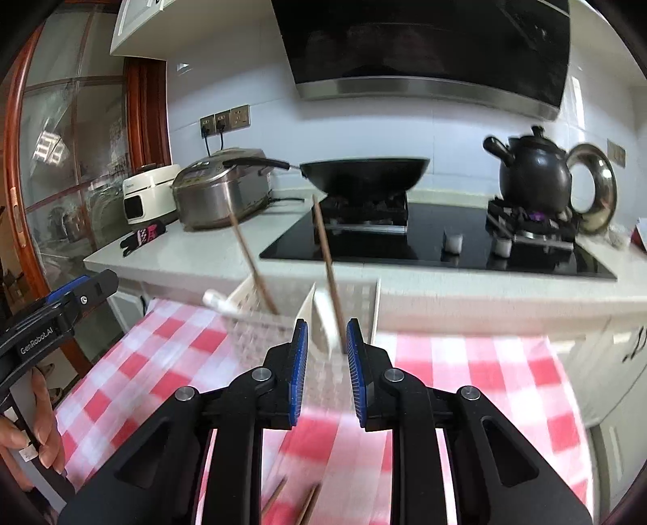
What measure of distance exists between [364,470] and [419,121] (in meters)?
0.910

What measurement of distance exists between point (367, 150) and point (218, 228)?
554 millimetres

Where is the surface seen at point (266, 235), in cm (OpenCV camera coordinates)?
(-13.8, -7.4, 57.0)

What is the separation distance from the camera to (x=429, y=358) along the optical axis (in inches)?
12.92

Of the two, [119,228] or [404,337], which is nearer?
[404,337]

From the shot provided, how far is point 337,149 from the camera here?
2.672 ft

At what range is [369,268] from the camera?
1.269 feet

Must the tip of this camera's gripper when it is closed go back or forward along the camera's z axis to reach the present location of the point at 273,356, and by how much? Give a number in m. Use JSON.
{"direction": "back", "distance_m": 0.035}

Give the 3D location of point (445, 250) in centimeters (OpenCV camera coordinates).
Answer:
(21.2, -2.9, 40.5)

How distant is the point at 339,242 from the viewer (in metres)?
0.479

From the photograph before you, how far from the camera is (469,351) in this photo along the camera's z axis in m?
0.324

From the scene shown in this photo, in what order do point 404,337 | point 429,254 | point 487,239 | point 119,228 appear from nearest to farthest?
point 404,337 < point 429,254 < point 487,239 < point 119,228

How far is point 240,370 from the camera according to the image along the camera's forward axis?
334 millimetres

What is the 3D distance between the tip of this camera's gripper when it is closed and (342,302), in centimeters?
14.8

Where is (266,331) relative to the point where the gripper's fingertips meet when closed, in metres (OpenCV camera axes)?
(-0.055, 0.023, 0.091)

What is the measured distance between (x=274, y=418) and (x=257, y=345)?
179mm

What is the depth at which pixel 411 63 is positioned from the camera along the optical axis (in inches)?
19.79

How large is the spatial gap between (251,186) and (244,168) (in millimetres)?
65

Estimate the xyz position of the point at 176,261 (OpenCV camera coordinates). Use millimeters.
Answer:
(-327, -11, 478)

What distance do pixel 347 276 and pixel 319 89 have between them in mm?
650

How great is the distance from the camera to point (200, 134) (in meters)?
0.896

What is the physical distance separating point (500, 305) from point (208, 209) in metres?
0.687

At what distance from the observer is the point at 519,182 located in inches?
16.63

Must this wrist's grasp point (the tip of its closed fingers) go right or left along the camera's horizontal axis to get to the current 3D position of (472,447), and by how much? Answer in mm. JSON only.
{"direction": "right", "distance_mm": 39}

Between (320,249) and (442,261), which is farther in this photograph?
(320,249)

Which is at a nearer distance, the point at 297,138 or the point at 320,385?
the point at 320,385

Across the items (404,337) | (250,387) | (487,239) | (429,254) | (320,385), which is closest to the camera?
(250,387)
